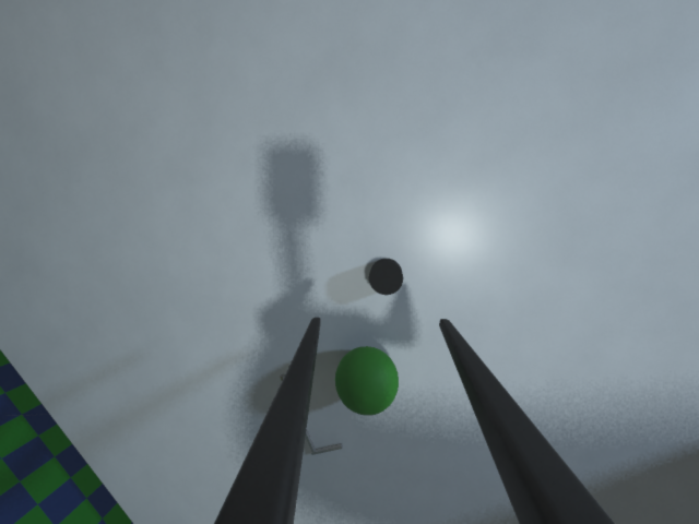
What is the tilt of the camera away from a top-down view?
13°
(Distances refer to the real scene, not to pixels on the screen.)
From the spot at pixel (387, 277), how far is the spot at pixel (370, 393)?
7.7 centimetres
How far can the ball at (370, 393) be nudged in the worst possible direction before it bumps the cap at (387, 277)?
4.1 centimetres
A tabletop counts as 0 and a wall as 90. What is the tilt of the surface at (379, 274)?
0°
